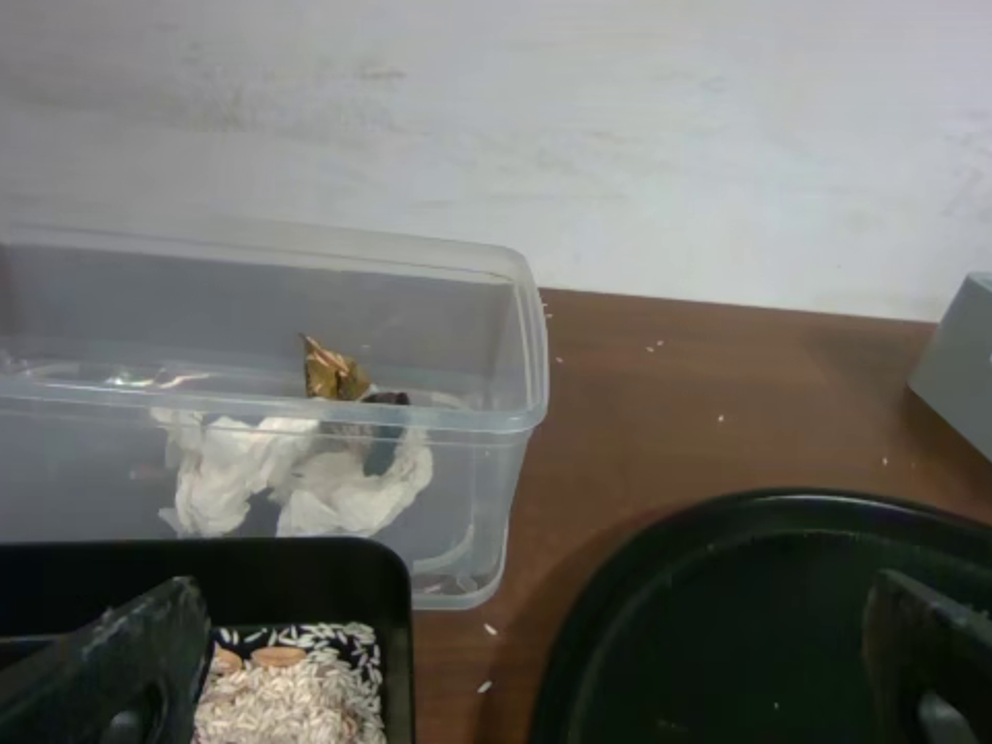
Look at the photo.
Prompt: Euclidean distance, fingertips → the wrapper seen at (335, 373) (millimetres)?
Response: 326 mm in a straight line.

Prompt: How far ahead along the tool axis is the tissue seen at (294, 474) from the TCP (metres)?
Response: About 0.148 m along the axis.

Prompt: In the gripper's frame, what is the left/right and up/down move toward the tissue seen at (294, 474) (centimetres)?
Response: The sideways and vertical offset from the gripper's axis to the tissue seen at (294, 474) is 9.6 cm to the left and 7.9 cm down.

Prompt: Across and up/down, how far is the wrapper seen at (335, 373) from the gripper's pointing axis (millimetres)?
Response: The in-plane displacement from the gripper axis to the wrapper seen at (335, 373) amounts to 121 mm to the left and 101 mm down.

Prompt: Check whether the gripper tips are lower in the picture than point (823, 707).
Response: No.

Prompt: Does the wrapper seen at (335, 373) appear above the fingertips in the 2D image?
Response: Yes.

